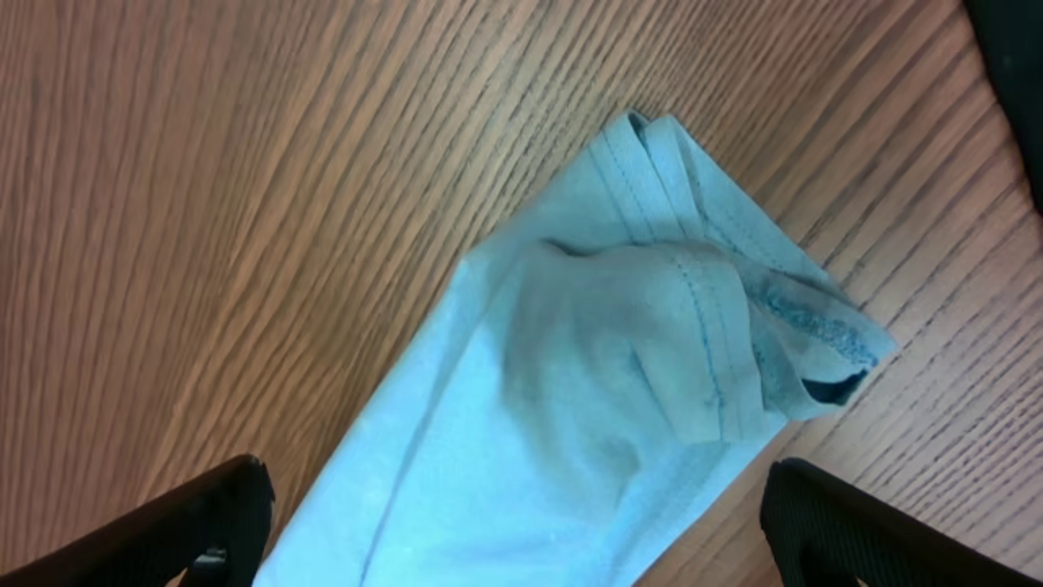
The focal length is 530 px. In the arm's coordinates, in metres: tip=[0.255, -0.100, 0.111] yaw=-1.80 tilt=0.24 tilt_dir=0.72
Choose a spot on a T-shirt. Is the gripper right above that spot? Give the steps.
T-shirt: at (654, 341)
Going straight down, the gripper lands at: (566, 331)
Error right in the image ≈ 0.027 m
Error up in the image ≈ 0.001 m
Image right, in the arm's axes = (cos(yaw), sin(yaw)) = (cos(-1.80), sin(-1.80)) = (-0.227, -0.974)
Image up, in the arm's axes = (-sin(yaw), cos(yaw)) = (0.974, -0.227)
Move = error right * image right + error up * image up = 0.027 * (-0.227, -0.974) + 0.001 * (0.974, -0.227) = (-0.005, -0.027) m
Target = tip + move = (0.255, -0.100) + (-0.005, -0.027) = (0.250, -0.127) m
Distance to move = sqrt((-0.005)^2 + (-0.027)^2) = 0.027 m
Lined up (within 0.02 m)? 0.027 >= 0.02, so no
